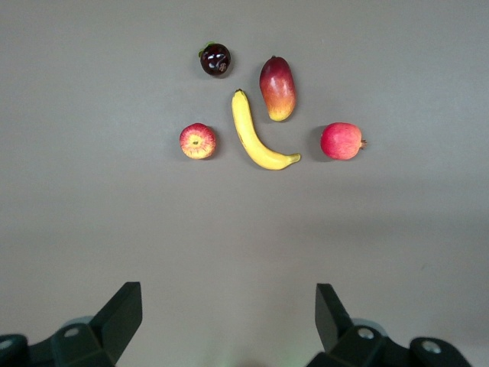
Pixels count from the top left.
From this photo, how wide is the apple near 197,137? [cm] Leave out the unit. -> 7.1
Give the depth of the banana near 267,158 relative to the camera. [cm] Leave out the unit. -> 60.8
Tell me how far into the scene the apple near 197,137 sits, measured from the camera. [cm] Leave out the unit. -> 58.2
